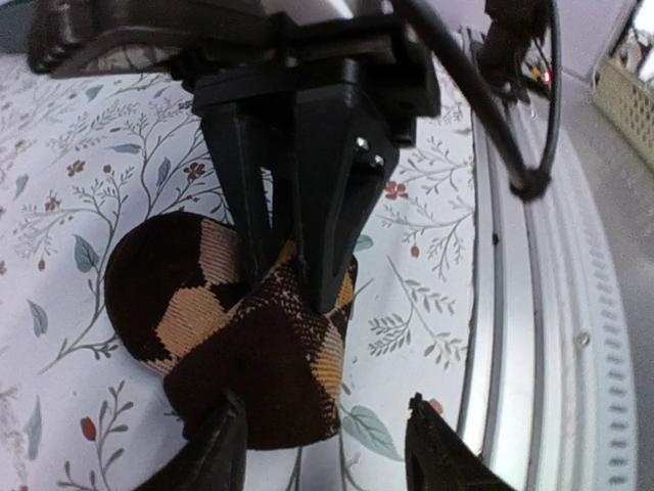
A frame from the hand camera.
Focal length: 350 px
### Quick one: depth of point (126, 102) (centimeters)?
25.9 cm

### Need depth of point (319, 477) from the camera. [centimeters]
11.8 cm

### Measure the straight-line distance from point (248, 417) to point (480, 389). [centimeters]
11.3 cm

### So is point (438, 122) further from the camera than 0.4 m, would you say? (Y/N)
N

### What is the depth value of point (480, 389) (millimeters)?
147 mm

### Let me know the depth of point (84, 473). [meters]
0.100 m

